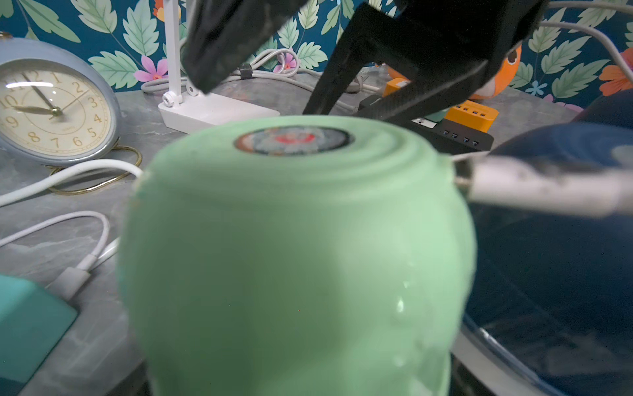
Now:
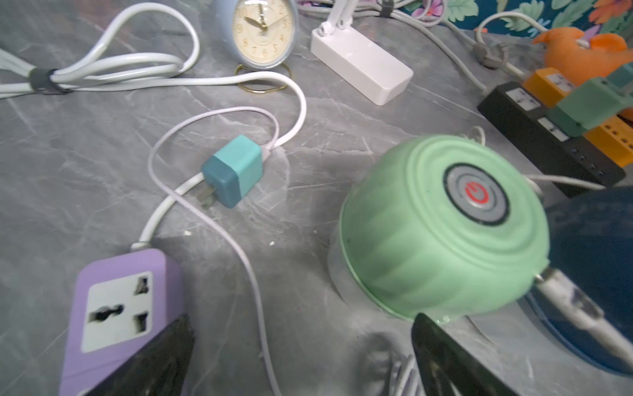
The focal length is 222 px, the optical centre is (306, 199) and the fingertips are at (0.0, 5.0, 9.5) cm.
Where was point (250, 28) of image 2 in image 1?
[33, 117]
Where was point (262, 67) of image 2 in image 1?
[78, 159]
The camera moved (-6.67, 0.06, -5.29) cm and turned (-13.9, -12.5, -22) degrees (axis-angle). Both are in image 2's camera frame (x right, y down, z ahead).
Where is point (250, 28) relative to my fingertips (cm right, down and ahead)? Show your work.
In image 1: (33, 117)
Lens distortion: small
Corrected for the turn = (33, 117) rotated by (13.9, 12.5, 22) degrees = (151, -15)
Shift in x = 151 - 250 = -99 px
Pixels from centre = 151 - 306 = -155 px
Depth = (focal length * move right - pixels from centre * move ahead) / shift = (222 * (-6.67) - (-155) * (-5.29)) / (-99) = (-1480.74 - 819.95) / (-99) = -2300.69 / (-99) = 23.2 cm
Right of the camera ~ -5.8 cm
Down from the camera ~ -16.8 cm
From the fingertips = (right, down, depth) - fingertips = (-5.8, -16.8, 23.2) - (0.0, 5.0, 9.5) = (-5.8, -21.8, 13.7) cm
Is that point where the fingertips would close? no
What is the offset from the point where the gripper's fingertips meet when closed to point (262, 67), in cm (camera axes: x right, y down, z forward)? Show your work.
In image 1: (78, 159)
Lens distortion: small
Corrected for the turn = (78, 159) rotated by (13.9, 12.5, 22) degrees = (178, 41)
Shift in x = 178 - 262 = -84 px
Pixels from centre = 178 - 306 = -128 px
Depth = (focal length * move right - pixels from centre * move ahead) / shift = (222 * (-6.67) - (-128) * (-5.29)) / (-84) = (-1480.74 - 677.12) / (-84) = -2157.86 / (-84) = 25.7 cm
Right of the camera ~ -5.0 cm
Down from the camera ~ -14.3 cm
From the fingertips = (right, down, depth) - fingertips = (-5.0, -14.3, 25.7) - (0.0, 5.0, 9.5) = (-5.0, -19.3, 16.2) cm
Is that point where the fingertips would close? no
